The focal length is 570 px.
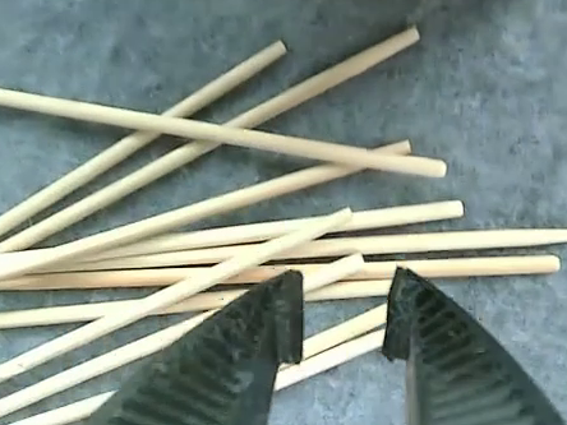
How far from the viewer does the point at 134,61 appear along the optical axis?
20.2 cm

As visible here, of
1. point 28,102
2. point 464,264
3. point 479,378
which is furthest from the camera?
point 28,102

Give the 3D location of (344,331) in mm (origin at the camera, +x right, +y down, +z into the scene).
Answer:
(20, 39, 191)

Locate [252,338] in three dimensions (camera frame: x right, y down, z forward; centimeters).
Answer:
(-0.5, 2.3, 10.6)

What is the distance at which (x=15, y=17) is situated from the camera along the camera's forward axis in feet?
0.69

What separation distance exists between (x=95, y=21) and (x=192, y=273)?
0.307ft

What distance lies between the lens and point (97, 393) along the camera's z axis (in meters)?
0.21

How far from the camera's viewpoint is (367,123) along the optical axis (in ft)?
0.62

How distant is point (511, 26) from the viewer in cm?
17.8

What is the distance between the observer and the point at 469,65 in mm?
181

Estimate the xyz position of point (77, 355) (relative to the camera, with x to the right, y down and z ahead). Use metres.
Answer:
(-0.071, 0.049, 0.212)

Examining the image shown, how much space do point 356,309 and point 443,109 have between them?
7.2 cm

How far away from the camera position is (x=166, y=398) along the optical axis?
0.09 metres

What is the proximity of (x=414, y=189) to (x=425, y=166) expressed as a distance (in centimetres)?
1.3

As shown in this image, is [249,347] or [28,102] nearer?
[249,347]

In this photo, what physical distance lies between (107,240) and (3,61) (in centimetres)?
7.5

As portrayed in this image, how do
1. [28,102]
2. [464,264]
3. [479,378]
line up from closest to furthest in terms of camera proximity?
1. [479,378]
2. [464,264]
3. [28,102]

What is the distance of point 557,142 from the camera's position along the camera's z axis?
7.00 inches

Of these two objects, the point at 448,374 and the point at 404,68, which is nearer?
the point at 448,374

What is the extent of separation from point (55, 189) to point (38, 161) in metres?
0.01

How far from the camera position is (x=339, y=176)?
7.52 inches

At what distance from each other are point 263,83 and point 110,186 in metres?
0.06

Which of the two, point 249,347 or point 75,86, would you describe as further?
point 75,86
